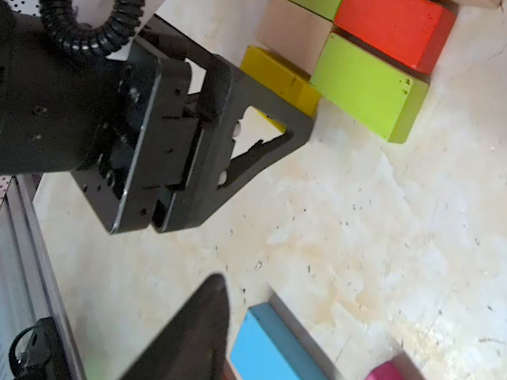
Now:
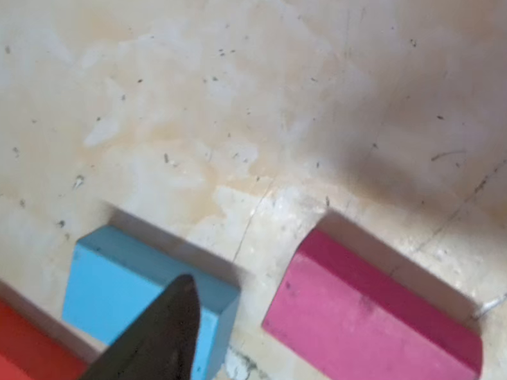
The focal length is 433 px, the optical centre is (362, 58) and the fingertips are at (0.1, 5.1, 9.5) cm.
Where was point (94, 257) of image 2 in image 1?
[255, 323]
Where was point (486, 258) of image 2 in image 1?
out of view
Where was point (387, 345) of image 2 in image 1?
out of view
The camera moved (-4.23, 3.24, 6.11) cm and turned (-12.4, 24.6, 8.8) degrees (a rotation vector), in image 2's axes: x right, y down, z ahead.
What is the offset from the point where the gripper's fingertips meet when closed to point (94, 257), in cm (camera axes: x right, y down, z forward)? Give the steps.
In image 1: (255, 323)
Lens distortion: small, but non-square pixels can throw off triangulation
Estimated depth ≈ 14.6 cm
Right of the camera ≈ -9.1 cm
Down from the camera ≈ 6.3 cm
From the fingertips = (right, down, depth) − fingertips = (-9.1, 6.3, 14.6) − (0.1, 5.1, 9.5) = (-9.2, 1.2, 5.1) cm
Would closing now pinch that exact spot? no
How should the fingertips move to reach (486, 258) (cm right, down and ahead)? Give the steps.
In image 1: out of view, so can't triangulate
Estimated depth ≈ 13.0 cm
Right of the camera ≈ 3.7 cm
Down from the camera ≈ 5.6 cm
From the fingertips = (right, down, depth) − fingertips = (3.7, 5.6, 13.0) − (0.1, 5.1, 9.5) = (3.6, 0.5, 3.5) cm
Would closing now pinch that exact spot? no
